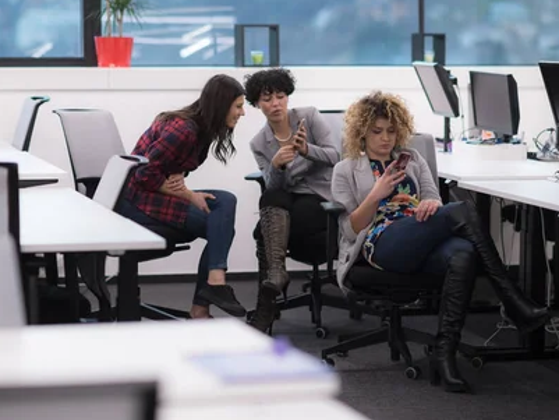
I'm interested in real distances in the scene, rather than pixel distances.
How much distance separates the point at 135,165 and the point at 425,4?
245 inches

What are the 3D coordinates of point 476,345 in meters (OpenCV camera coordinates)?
(0.86, 0.59, 8.82)

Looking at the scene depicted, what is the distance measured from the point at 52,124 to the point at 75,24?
0.92 metres

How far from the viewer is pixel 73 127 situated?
362 inches

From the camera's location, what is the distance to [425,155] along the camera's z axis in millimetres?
8504

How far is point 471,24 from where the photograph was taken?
12.5m

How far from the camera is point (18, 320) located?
13.1 feet

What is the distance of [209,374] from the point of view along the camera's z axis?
3081mm

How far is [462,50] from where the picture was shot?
12480 mm

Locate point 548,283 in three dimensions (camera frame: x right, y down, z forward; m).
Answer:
(1.38, 0.38, 10.34)

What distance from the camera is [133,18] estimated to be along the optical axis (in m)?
11.9

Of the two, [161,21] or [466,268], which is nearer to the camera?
[466,268]

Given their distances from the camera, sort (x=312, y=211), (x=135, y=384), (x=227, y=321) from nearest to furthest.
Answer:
(x=135, y=384)
(x=227, y=321)
(x=312, y=211)

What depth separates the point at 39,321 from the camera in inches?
247

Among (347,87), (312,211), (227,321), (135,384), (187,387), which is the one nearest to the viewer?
(135,384)

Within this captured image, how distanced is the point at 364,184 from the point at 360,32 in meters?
4.60

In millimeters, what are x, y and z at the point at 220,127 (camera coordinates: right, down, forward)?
(-256, -359, 8826)

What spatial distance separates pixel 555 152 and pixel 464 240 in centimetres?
262

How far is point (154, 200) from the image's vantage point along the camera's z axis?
865cm

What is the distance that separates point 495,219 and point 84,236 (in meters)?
5.66

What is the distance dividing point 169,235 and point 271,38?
329cm

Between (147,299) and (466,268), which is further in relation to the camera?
(147,299)

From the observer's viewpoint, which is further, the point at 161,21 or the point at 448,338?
the point at 161,21
